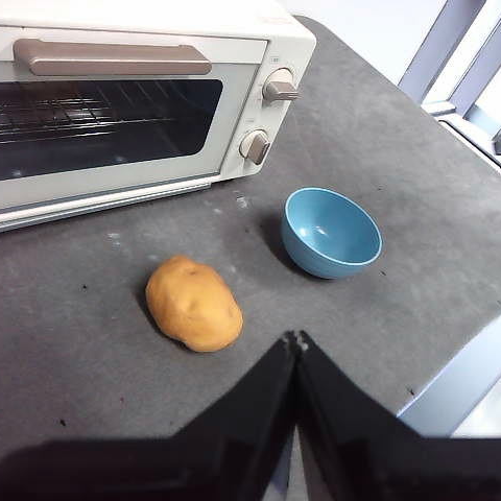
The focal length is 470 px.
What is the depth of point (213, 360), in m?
0.418
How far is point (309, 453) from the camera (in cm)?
10.1
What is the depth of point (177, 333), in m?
0.389
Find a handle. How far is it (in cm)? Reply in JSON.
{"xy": [47, 57], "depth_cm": 29.2}
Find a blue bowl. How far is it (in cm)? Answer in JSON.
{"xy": [332, 239], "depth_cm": 58.1}
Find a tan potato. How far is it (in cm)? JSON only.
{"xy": [195, 310], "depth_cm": 38.6}
